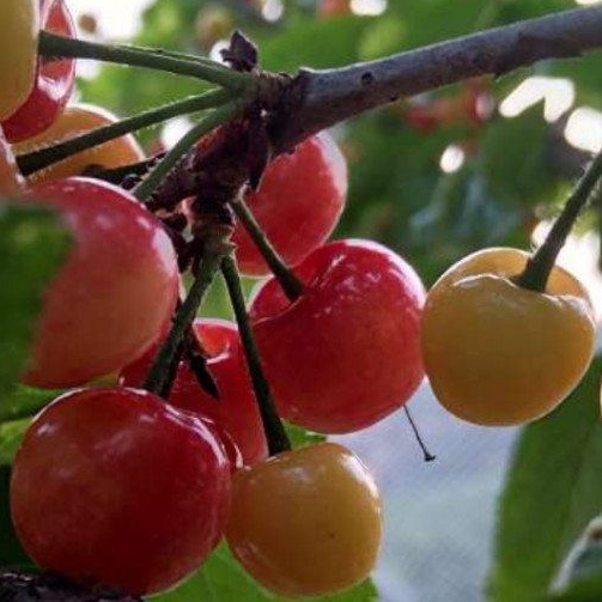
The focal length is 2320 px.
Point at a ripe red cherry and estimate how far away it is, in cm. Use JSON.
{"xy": [119, 490], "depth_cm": 22.1}
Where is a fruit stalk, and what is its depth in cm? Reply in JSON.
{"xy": [119, 129], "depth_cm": 23.5}
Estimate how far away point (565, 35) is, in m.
0.244
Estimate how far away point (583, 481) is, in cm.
33.8
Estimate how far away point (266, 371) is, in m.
0.254
